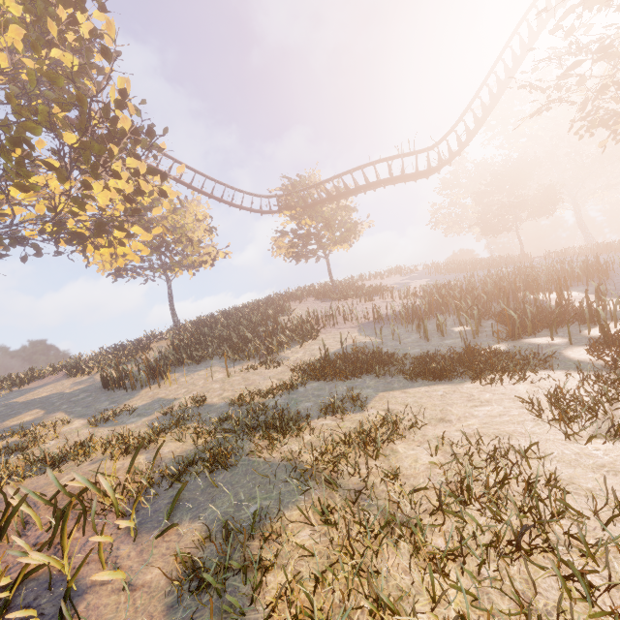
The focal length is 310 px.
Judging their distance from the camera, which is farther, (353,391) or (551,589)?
(353,391)

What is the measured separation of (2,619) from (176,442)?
415 cm

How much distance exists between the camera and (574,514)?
3.12 meters

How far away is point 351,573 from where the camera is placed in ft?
10.6

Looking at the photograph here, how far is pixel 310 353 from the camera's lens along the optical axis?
556 inches

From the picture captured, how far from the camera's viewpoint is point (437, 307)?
16.7 meters

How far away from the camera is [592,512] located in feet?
11.1

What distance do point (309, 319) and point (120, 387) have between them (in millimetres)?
10136

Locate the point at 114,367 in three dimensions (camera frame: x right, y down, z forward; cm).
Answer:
(-987, 292, 1568)

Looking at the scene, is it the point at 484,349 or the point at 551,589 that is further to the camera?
the point at 484,349

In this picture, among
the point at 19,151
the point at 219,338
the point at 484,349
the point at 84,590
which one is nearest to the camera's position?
the point at 84,590

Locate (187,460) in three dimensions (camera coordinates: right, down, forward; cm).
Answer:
(-245, 301, 619)

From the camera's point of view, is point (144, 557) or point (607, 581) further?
point (144, 557)

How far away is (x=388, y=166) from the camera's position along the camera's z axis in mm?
21469

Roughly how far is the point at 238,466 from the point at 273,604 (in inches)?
118

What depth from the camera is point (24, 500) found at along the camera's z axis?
15.5 feet

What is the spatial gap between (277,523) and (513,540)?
2.75 meters

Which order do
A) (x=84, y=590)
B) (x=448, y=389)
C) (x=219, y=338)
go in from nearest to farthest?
(x=84, y=590) < (x=448, y=389) < (x=219, y=338)

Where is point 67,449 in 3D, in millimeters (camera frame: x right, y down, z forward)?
(-6581, 3770, 8406)

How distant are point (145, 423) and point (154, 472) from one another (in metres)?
2.94

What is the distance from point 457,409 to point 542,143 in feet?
158

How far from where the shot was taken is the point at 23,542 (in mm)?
4078

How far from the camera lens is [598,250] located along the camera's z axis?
28359 mm
